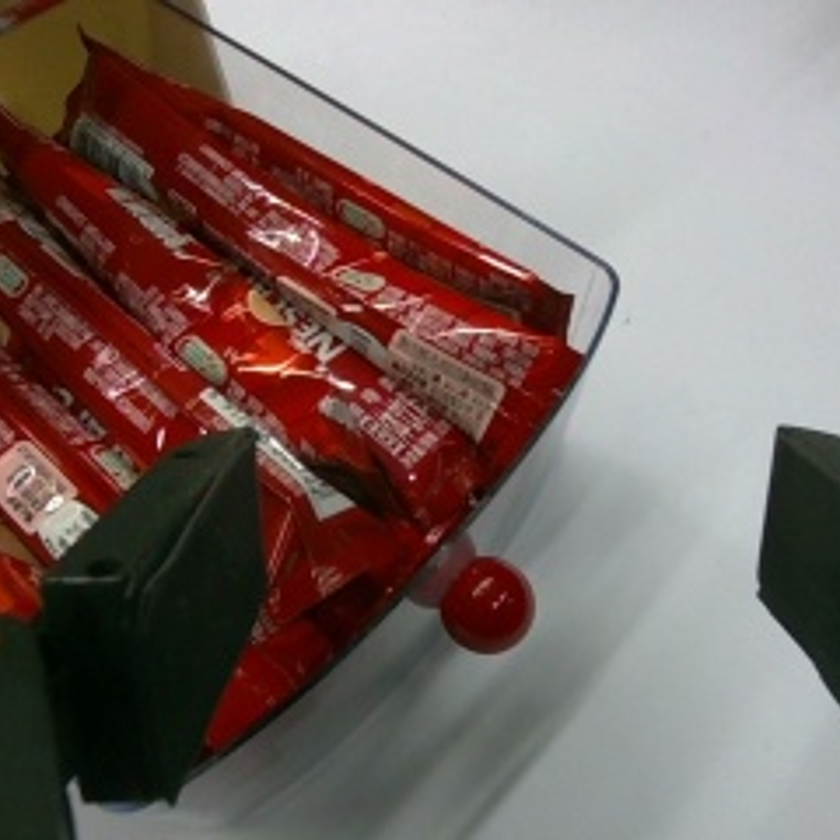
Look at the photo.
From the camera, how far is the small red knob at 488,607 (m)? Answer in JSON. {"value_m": 0.134}
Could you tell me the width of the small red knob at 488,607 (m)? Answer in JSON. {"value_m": 0.015}
